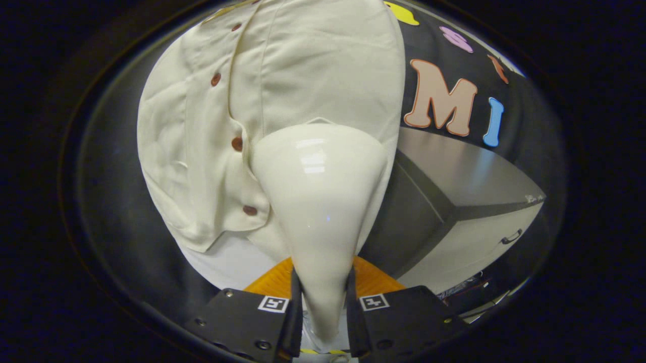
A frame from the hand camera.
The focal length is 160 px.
I want to know how far the brown buttons at <237, 144> is from the button-front shirt at <212, 151>. Tell me briefly. -> About 2.8cm apart.
Depth estimate for the brown buttons at <237, 144>, please. Tell me briefly. -> Close to 11.8cm.
How far apart, point to point, are the spot at <232, 238> and the spot at <240, 275>? Tell me briefly. -> Somewhere around 11.6cm.
Say whether the spot at <232, 238> is located less than 8cm from the camera that shot this. -> no
what is distance of the button-front shirt at <212, 151> to the camera
Tell me briefly. -> 11.7cm from the camera.
